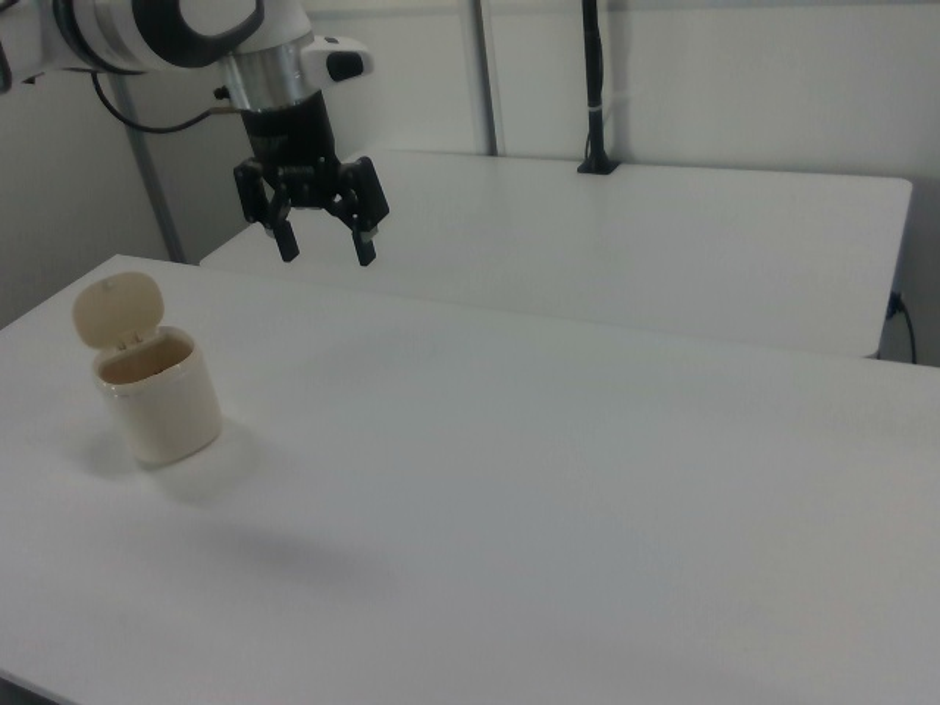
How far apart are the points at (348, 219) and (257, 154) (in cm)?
9.9
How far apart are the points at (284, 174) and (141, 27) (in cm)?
21.3
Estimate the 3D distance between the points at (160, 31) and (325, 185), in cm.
21.3
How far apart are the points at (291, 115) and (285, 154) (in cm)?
3.6
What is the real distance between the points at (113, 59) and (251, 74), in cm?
10.8
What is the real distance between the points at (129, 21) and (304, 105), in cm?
17.8
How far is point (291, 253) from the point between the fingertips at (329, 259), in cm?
4.4
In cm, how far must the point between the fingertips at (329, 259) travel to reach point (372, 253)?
5.7
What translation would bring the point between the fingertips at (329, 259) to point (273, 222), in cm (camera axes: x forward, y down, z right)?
-1.6, -3.4, -5.2
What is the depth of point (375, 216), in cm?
82.1
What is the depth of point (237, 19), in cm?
67.8
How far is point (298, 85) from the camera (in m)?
0.759
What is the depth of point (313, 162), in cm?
81.0
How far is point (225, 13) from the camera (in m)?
0.670
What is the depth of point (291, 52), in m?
0.745
